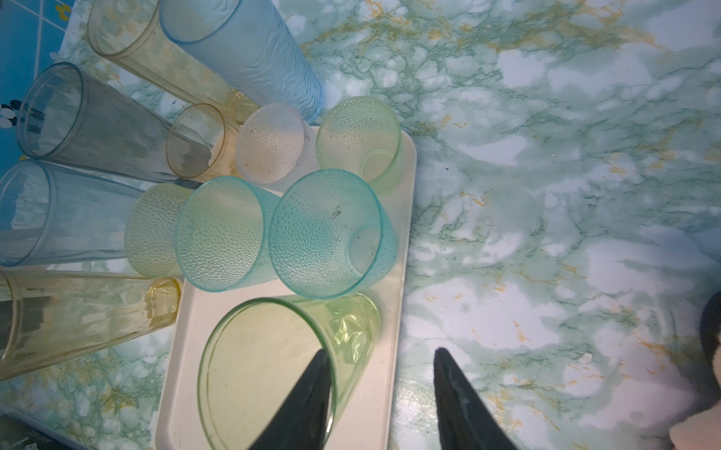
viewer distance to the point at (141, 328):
281mm.
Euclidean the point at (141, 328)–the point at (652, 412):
489mm.
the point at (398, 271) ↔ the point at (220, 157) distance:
202mm.
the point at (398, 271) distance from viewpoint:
258mm.
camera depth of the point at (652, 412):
200mm.
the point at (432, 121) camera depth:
279mm.
